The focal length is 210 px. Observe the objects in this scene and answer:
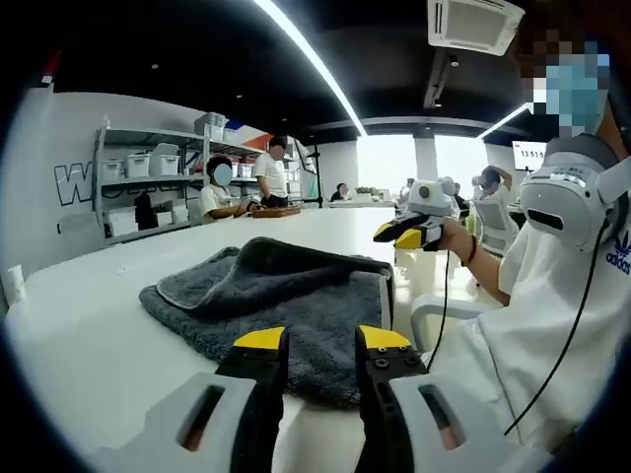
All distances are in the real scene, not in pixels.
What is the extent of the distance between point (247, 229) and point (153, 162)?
1.851 metres

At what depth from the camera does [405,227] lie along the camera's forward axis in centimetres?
34.4

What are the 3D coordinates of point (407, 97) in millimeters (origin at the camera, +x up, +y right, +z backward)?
(2959, 1879, -3406)

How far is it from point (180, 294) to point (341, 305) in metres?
0.215

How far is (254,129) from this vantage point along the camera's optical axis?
4.213 metres

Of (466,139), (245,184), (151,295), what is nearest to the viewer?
(151,295)

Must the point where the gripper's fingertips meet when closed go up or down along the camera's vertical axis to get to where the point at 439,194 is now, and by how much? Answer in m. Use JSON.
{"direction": "up", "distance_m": 0.126}

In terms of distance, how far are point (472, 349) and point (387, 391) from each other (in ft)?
0.841

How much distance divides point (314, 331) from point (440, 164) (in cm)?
622.8

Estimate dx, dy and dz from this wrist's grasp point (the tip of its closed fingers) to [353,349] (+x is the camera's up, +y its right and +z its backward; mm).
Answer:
(-43, 31, -29)

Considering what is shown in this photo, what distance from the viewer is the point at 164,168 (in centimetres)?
174.1

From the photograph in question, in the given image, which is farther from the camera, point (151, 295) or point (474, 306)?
point (474, 306)

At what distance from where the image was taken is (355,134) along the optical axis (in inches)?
214.43

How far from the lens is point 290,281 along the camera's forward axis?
0.260 m

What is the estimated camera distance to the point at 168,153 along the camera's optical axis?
1.772 m

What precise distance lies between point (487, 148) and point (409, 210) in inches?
255.05

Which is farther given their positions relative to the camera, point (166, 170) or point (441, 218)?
point (166, 170)

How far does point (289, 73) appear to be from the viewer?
8.340ft

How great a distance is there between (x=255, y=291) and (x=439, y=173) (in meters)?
6.166

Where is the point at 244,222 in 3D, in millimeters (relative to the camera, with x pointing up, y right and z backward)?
(88, -460, -1223)

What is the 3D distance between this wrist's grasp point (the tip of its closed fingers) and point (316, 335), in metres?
0.063

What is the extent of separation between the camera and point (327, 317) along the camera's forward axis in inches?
8.03

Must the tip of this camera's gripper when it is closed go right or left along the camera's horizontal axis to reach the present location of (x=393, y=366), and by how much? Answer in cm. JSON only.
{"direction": "right", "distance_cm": 3.2}

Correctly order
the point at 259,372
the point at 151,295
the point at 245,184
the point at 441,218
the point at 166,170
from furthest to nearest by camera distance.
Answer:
the point at 245,184
the point at 166,170
the point at 441,218
the point at 151,295
the point at 259,372

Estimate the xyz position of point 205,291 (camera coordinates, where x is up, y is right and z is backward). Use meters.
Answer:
(-0.075, -0.156, -0.250)

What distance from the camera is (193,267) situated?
13.05 inches

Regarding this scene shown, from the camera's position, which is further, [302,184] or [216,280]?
[302,184]
